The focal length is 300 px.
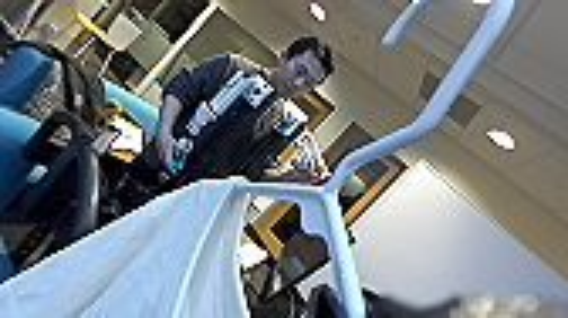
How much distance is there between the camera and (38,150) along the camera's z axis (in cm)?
83.3

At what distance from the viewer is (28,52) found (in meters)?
1.455

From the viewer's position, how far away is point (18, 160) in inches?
33.78

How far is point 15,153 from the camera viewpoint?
0.847 meters

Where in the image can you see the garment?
(143, 255)

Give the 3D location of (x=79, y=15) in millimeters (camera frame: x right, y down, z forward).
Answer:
(-2085, -1584, 3130)

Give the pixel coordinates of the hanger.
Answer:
(424, 113)

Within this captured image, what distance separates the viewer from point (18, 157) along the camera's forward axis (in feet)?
2.806

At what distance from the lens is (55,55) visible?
5.029ft

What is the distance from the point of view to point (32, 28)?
10.039ft

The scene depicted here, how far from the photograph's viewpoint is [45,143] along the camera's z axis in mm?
826
